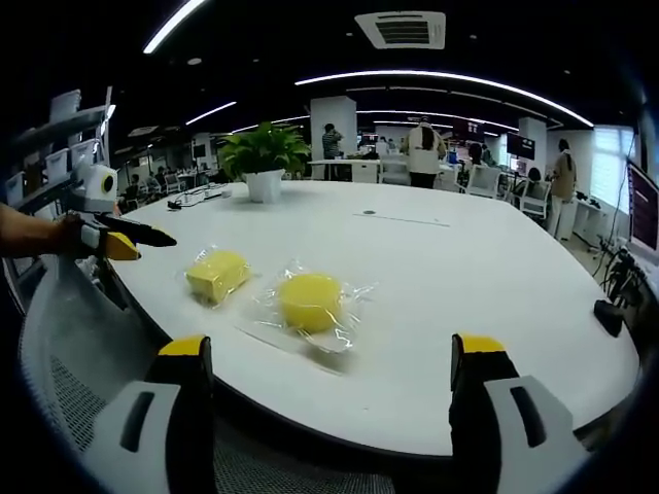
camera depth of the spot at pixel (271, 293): 0.310 metres
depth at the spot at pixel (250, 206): 0.802 metres
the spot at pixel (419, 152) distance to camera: 2.364 metres
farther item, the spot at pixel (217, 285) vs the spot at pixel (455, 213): the spot at pixel (455, 213)
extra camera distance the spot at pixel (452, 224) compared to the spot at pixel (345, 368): 0.361 metres
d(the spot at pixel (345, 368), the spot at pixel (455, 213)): 0.656 metres
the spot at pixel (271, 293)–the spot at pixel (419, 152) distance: 2.653 metres
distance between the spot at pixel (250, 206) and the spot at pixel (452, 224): 0.714 metres
